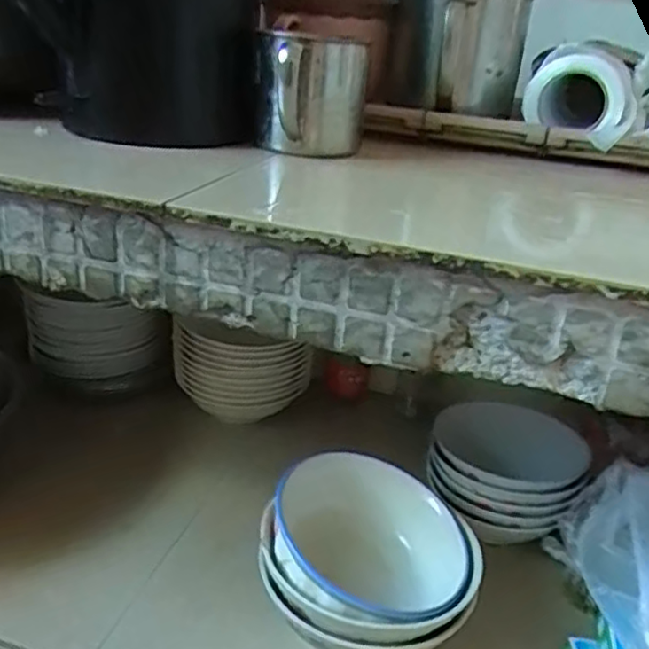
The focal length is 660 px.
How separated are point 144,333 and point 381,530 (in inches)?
16.47

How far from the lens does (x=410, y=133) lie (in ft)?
1.933

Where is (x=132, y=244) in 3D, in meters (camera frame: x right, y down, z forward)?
(-0.111, -0.046, 0.382)

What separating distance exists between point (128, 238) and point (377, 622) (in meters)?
0.308

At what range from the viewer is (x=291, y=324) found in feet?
1.211

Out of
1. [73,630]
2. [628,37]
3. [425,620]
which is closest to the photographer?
[425,620]

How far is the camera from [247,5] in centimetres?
53.8

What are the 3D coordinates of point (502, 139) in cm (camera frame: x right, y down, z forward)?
(15.2, -15.8, 56.7)

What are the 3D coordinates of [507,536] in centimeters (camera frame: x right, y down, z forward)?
(18.4, 21.4, 66.7)

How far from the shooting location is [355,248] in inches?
13.04

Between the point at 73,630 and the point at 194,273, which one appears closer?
the point at 194,273

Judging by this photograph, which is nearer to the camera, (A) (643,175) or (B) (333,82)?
(B) (333,82)

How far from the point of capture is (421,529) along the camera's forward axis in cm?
56.5

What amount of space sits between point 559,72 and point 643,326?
311 mm

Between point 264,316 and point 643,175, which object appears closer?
point 264,316

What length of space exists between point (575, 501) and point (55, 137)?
553mm

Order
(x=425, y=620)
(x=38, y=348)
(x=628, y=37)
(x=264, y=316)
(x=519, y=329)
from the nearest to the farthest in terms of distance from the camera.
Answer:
(x=519, y=329)
(x=264, y=316)
(x=425, y=620)
(x=628, y=37)
(x=38, y=348)

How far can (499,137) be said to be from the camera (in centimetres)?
56.7

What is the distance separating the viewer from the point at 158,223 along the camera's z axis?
37.3cm

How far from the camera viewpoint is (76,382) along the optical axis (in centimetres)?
82.4

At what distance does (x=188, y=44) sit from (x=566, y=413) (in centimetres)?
54.1

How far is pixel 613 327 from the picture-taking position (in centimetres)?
31.8

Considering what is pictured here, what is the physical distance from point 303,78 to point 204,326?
0.328 m
